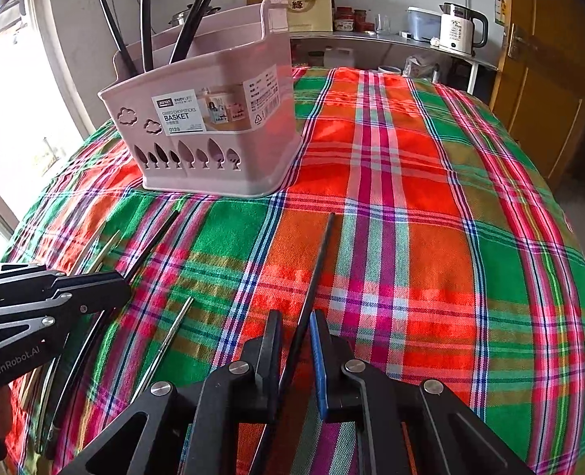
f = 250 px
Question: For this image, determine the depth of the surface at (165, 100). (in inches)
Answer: From where the picture was taken, the surface at (165, 100) is about 5.4in away.

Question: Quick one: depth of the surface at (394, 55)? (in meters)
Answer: The surface at (394, 55) sits 1.052m from the camera.

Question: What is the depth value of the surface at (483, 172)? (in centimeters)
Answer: In this image, the depth of the surface at (483, 172) is roughly 18.6cm.

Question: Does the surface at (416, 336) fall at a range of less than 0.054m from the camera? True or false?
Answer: false

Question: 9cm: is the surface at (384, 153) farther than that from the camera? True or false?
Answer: true

